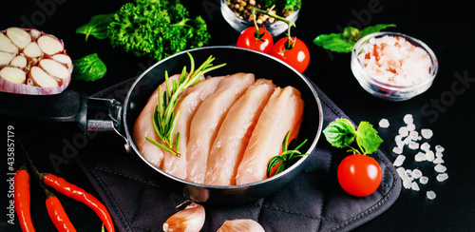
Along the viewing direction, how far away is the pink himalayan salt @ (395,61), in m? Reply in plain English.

Approximately 0.584 meters.

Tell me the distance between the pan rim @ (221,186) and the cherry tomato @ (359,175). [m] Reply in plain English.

approx 0.113 meters

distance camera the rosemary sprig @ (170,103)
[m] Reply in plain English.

About 0.499 meters from the camera.

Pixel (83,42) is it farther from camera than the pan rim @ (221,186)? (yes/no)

yes

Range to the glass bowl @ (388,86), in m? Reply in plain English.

Estimated at 0.571 meters.

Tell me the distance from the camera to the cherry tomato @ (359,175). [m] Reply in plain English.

Estimated at 0.507 meters.

